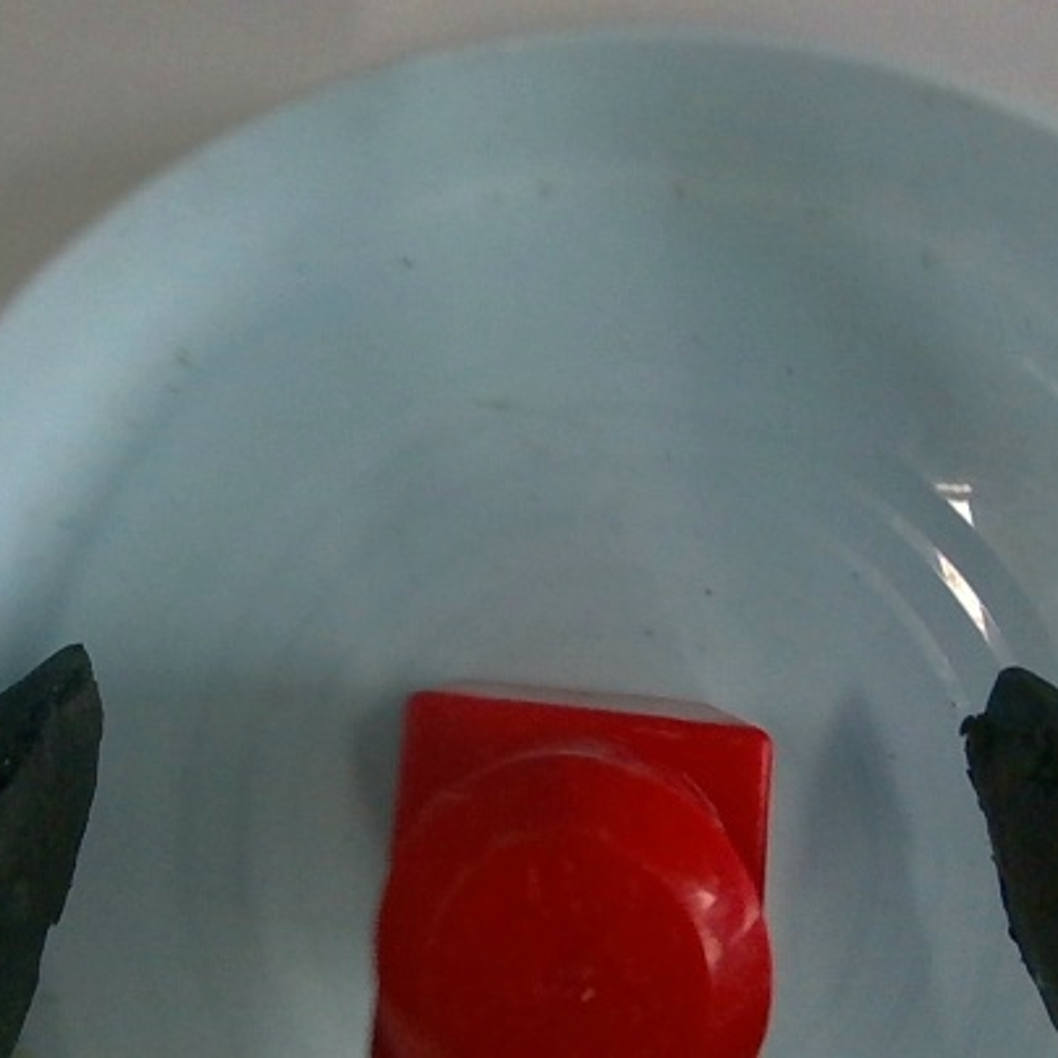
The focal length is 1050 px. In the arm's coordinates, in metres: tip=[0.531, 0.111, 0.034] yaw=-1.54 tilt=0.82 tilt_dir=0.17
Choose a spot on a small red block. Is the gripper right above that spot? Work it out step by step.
Small red block: pixel (574, 875)
Where the gripper would land: (543, 701)
Gap right in the image ≈ 0.005 m
Gap up in the image ≈ -0.014 m
Image right, in the arm's axes = (cos(yaw), sin(yaw)) = (cos(-1.54), sin(-1.54)) = (0.031, -1.000)
Image up, in the arm's axes = (-sin(yaw), cos(yaw)) = (1.000, 0.031)
Move = gap right × image right + gap up × image up = 0.005 × (0.031, -1.000) + (-0.014) × (1.000, 0.031) = (-0.014, -0.005) m
Goal = tip + move = (0.531, 0.111) + (-0.014, -0.005) = (0.517, 0.106) m
Distance to move = √((-0.014)² + (-0.005)²) = 0.015 m
Lined up (within 0.02 m)? 0.015 < 0.02, so yes
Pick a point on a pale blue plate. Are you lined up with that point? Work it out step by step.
Pale blue plate: pixel (501, 323)
Where the gripper would land: (543, 701)
Gap right in the image ≈ -0.005 m
Gap up in the image ≈ 0.047 m
Image right, in the arm's axes = (cos(yaw), sin(yaw)) = (cos(-1.54), sin(-1.54)) = (0.031, -1.000)
Image up, in the arm's axes = (-sin(yaw), cos(yaw)) = (1.000, 0.031)
Move = gap right × image right + gap up × image up = -0.005 × (0.031, -1.000) + 0.047 × (1.000, 0.031) = (0.047, 0.006) m
Goal = tip + move = (0.531, 0.111) + (0.047, 0.006) = (0.578, 0.117) m
Distance to move = √(0.047² + 0.006²) = 0.047 m
Lined up (within 0.02 m)? 0.047 ≥ 0.02, so no
